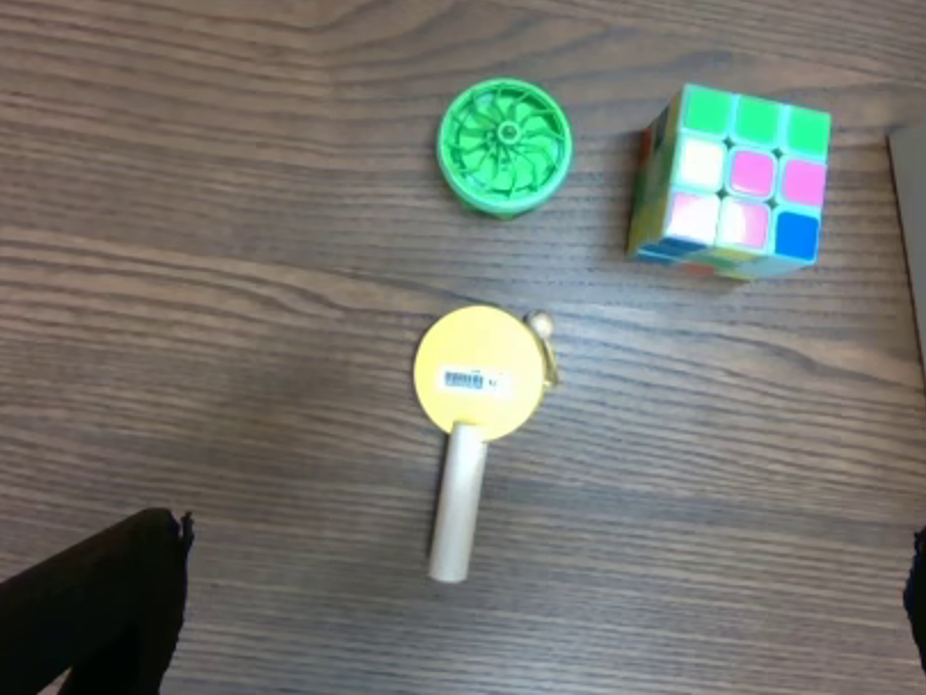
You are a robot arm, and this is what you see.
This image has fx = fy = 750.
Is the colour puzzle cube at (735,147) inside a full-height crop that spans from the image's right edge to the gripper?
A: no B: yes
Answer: B: yes
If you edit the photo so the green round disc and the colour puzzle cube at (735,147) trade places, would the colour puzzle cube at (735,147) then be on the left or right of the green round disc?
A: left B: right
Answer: A: left
